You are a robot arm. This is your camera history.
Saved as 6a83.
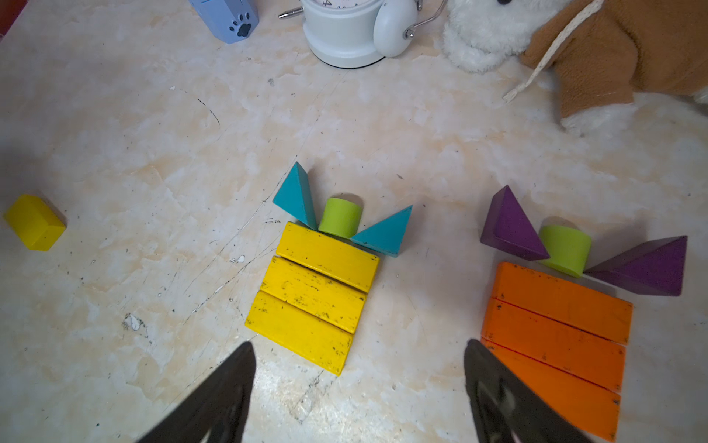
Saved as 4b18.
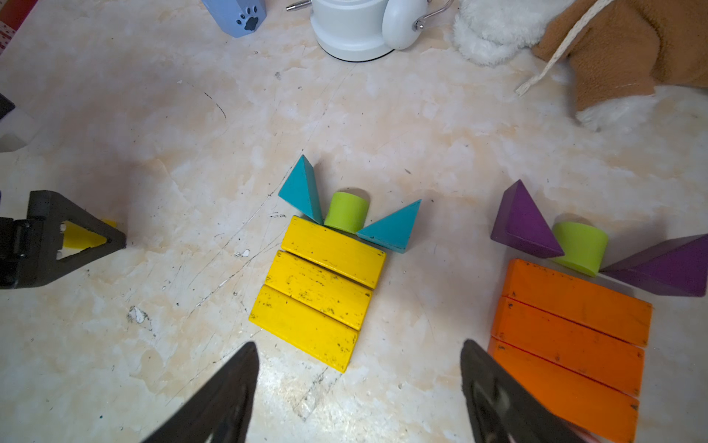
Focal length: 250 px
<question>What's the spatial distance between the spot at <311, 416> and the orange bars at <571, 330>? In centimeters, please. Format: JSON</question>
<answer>{"result_cm": 20.3}</answer>
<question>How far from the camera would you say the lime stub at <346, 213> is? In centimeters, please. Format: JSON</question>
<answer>{"result_cm": 21.6}</answer>
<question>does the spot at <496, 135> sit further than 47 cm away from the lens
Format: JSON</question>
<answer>{"result": false}</answer>
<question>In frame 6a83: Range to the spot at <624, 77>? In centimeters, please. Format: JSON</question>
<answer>{"result_cm": 18.7}</answer>
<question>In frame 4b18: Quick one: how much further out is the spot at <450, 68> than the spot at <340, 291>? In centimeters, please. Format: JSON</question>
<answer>{"result_cm": 4.7}</answer>
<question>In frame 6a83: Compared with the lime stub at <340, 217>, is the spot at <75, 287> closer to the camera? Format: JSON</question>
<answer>{"result": false}</answer>
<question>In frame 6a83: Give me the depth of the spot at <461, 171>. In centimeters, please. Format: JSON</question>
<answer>{"result_cm": 23.1}</answer>
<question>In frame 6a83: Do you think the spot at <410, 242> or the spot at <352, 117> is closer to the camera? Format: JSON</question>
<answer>{"result": "spot at <410, 242>"}</answer>
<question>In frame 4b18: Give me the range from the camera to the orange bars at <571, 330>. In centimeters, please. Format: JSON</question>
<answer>{"result_cm": 17.5}</answer>
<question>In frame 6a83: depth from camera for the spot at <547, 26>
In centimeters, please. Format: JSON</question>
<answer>{"result_cm": 20.1}</answer>
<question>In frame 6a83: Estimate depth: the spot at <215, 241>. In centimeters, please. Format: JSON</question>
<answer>{"result_cm": 24.8}</answer>
